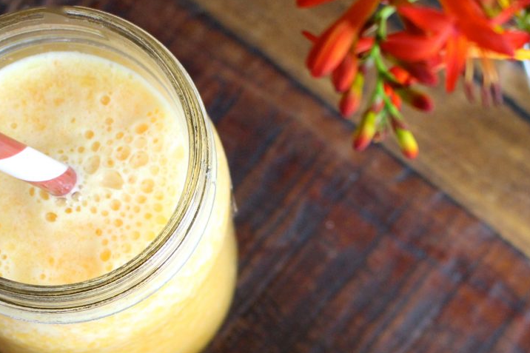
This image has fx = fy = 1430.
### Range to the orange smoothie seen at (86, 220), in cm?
36.6

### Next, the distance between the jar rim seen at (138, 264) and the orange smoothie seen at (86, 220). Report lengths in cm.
3.2

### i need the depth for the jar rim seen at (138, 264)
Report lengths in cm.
34.0

